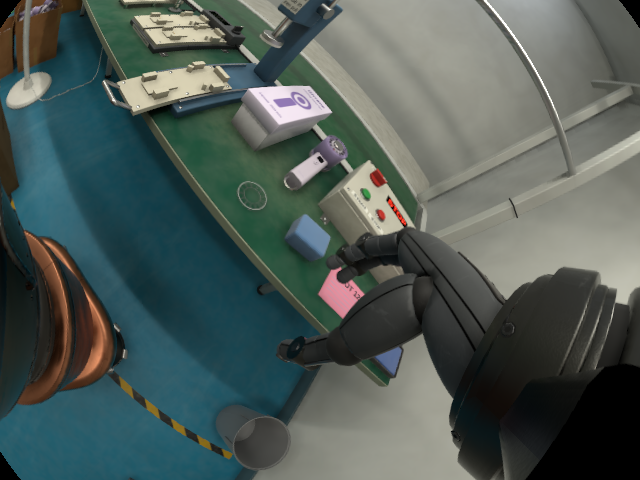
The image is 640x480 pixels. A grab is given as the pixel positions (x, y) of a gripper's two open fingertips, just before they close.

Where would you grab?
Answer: [[283, 223], [321, 260]]

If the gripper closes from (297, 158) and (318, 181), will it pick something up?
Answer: Yes

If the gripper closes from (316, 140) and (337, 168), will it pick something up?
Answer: Yes

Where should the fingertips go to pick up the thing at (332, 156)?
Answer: [[299, 158], [316, 180]]

